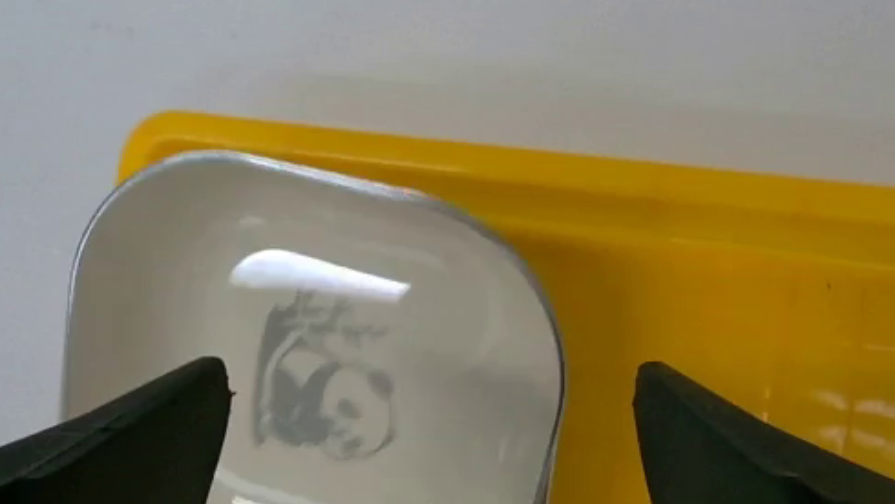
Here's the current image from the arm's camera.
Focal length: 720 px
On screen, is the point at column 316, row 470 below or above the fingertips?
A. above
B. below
B.
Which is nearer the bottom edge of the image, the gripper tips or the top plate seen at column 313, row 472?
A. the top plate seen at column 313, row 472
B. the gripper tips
A.
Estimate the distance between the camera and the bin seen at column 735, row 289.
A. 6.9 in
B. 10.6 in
B.
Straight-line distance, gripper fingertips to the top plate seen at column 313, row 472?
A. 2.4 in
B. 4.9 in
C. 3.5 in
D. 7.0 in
B.
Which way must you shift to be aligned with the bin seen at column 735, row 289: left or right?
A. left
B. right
B.
